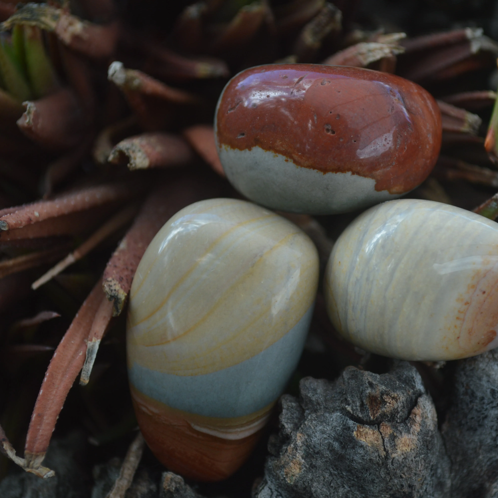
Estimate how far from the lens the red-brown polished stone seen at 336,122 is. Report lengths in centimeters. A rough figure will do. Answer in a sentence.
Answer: Measured from the camera, the red-brown polished stone seen at 336,122 is 9 cm away.
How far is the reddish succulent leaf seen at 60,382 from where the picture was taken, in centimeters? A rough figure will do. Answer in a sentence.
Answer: The reddish succulent leaf seen at 60,382 has a depth from the camera of 9 cm.
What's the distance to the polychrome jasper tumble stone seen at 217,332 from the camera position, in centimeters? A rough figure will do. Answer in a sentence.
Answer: The range from the camera to the polychrome jasper tumble stone seen at 217,332 is 8 cm.
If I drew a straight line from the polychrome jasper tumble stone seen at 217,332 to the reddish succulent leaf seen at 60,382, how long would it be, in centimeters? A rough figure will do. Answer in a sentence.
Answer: The direct distance between the polychrome jasper tumble stone seen at 217,332 and the reddish succulent leaf seen at 60,382 works out to 2 cm.
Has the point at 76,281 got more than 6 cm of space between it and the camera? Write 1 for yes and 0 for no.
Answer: 1
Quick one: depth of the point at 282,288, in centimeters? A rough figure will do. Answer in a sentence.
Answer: Seen from the camera, the point at 282,288 lies at a depth of 9 cm.
